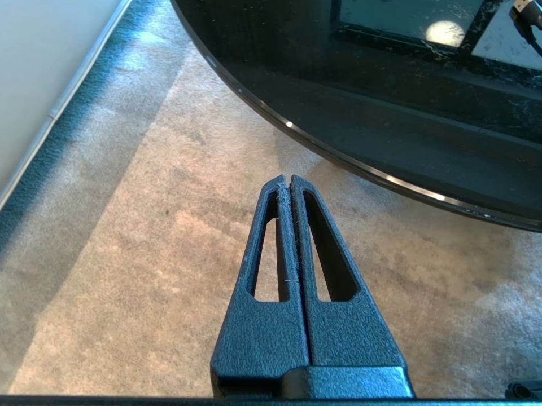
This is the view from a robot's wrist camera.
Question: So which is further, the spot at pixel 222,120 or the spot at pixel 44,25?
(A) the spot at pixel 44,25 (B) the spot at pixel 222,120
Answer: B

Question: please estimate depth for the spot at pixel 113,371
(A) 117.3 centimetres (B) 65.5 centimetres
Answer: B

Question: Does the gap between the lens and the spot at pixel 10,276 exceed 50 centimetres?
(A) Yes (B) No
Answer: A

Question: Let me know the depth of the spot at pixel 124,371.
(A) 65.4 centimetres (B) 283.5 centimetres (C) 136.1 centimetres (D) 31.4 centimetres
Answer: A

Question: Give me the range from the camera to the spot at pixel 101,276.
(A) 71.9 centimetres (B) 44.4 centimetres (C) 116.6 centimetres
Answer: A

Question: Does the spot at pixel 452,235 fall at a range of less than 40 centimetres from the camera?
(A) No (B) Yes
Answer: A

Question: Checking: how far is the spot at pixel 124,371 from the spot at pixel 452,235?
(A) 67.9 centimetres (B) 34.3 centimetres
Answer: A

Question: Distance, the spot at pixel 113,371 to the spot at pixel 44,25?
(A) 36.2 centimetres (B) 63.7 centimetres (C) 111.9 centimetres
Answer: B

